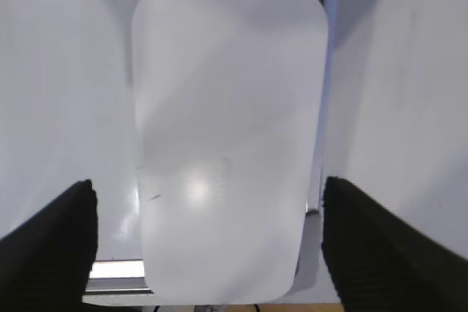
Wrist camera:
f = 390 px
Please estimate the fingertips' distance from the eraser at 226,136. I need it in centimetres.
~2.4 cm.
